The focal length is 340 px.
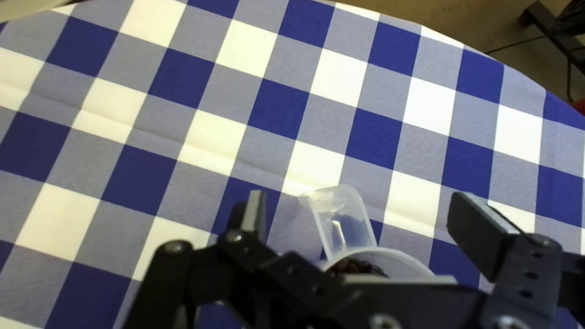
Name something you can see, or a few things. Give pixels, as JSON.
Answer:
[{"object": "handle", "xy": [345, 214]}]

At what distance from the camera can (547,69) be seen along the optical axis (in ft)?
4.006

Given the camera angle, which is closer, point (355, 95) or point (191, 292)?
point (191, 292)

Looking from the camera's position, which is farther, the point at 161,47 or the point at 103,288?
the point at 161,47

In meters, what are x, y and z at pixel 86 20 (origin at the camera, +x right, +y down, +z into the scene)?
(-0.169, -0.119, 0.277)

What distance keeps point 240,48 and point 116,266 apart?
0.193 metres

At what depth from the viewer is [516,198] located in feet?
0.897

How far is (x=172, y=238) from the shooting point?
239 millimetres

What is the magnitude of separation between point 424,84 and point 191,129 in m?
0.200

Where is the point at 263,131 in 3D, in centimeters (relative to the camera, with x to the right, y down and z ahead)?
(-2.3, -2.6, 26.7)

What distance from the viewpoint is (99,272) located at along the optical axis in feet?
0.750

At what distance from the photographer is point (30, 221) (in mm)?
233

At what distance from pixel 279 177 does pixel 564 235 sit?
0.234m

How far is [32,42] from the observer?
267mm

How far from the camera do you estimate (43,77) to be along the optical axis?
0.855 ft

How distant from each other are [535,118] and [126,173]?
342 mm

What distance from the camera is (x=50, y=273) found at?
22.6cm

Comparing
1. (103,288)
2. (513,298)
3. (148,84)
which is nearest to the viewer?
(513,298)
